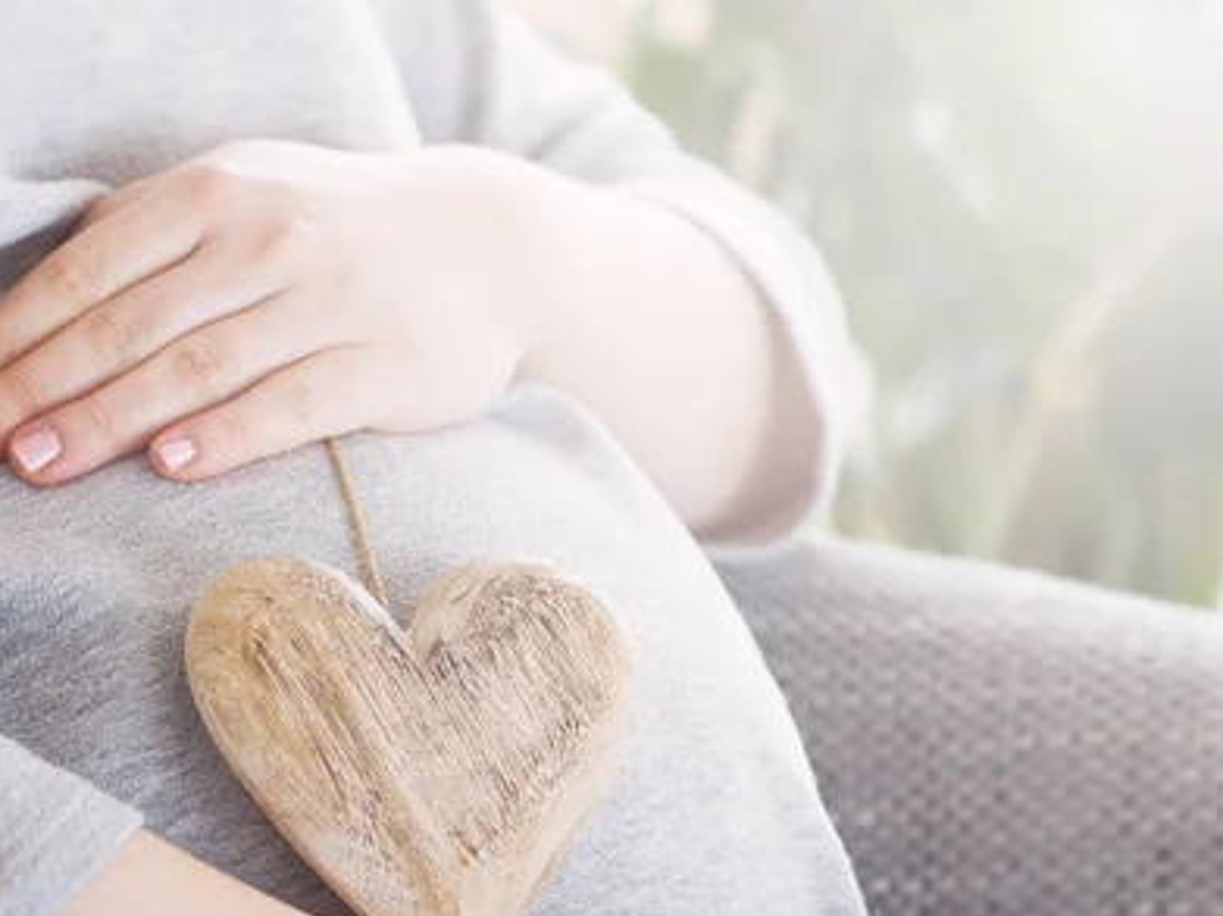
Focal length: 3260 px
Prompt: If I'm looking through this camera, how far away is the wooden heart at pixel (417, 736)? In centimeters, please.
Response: around 74.1 centimeters

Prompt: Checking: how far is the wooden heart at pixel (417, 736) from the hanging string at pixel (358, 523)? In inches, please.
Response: around 3.5 inches

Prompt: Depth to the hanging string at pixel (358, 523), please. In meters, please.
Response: around 0.814 meters

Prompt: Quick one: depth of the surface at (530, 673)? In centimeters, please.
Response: around 75.0 centimeters

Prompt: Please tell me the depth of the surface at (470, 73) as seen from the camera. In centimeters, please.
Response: around 104.6 centimeters

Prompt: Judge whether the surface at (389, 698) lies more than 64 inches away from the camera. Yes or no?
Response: no

